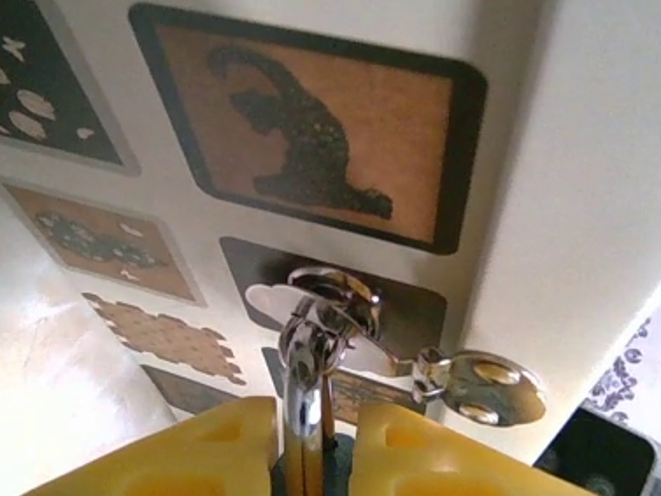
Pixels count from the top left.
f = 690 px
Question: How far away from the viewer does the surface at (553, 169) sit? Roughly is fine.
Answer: 6 cm

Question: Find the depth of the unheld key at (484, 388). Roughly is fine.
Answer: 9 cm

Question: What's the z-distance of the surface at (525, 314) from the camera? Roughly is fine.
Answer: 8 cm

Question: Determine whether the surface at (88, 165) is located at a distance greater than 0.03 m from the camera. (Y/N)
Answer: Y

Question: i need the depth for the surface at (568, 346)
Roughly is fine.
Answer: 8 cm

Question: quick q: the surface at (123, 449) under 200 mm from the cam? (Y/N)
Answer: Y

